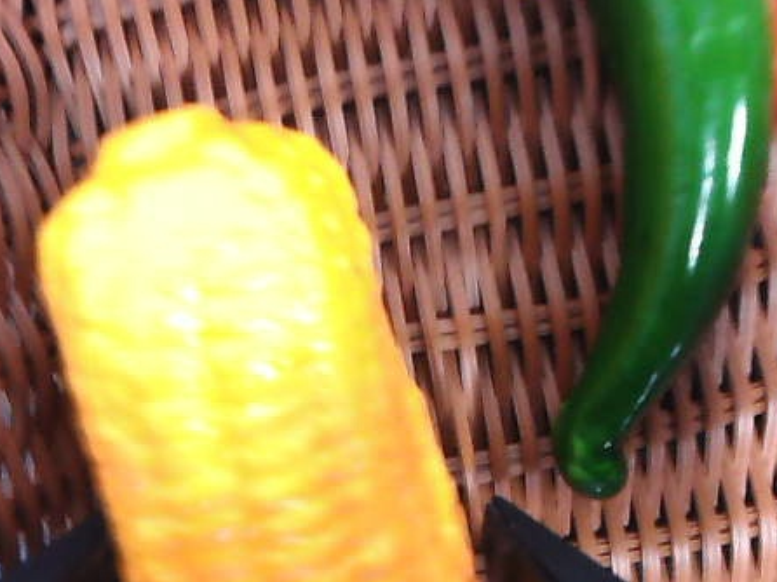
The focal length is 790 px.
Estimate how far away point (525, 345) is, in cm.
13.9
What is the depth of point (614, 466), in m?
0.131
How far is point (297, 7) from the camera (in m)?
0.137
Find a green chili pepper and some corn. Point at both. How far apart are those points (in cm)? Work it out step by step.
Green chili pepper: pixel (671, 194), depth ≈ 12.0 cm
Corn: pixel (260, 490), depth ≈ 9.4 cm
Offset in the image plane ≈ 7.2 cm
Depth offset = 12.0 − 9.4 = 2.6 cm
Total distance = √(offset in the image plane² + depth offset²) = √(7.2² + 2.6²) = 7.7 cm
